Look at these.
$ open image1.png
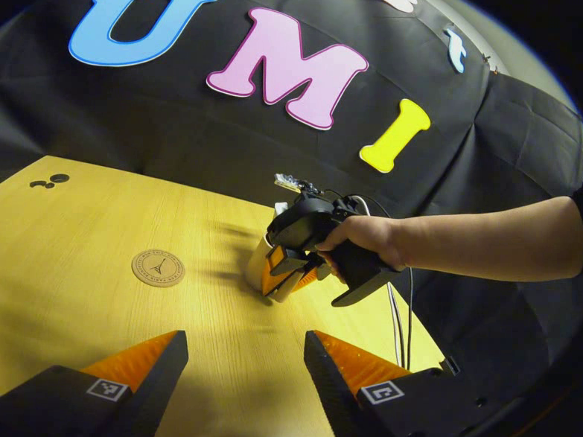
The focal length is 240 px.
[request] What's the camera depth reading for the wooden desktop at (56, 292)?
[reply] 182 mm.
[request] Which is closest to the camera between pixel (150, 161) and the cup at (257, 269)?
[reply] The cup at (257, 269).
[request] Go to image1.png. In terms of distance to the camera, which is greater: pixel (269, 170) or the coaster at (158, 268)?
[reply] Pixel (269, 170).
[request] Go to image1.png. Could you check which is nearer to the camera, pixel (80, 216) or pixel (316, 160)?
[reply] Pixel (80, 216).
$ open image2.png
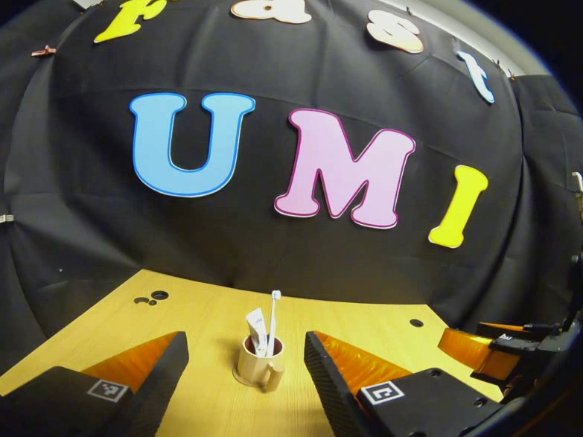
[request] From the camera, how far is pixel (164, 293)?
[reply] 584 mm.
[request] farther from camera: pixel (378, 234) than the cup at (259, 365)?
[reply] Yes.
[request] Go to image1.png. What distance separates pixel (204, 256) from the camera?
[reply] 412 mm.
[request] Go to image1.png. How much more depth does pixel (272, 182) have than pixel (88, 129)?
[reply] 288 mm.
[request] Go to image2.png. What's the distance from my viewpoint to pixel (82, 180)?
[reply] 501 mm.
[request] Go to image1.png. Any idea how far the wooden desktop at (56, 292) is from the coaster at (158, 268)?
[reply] 174 mm.
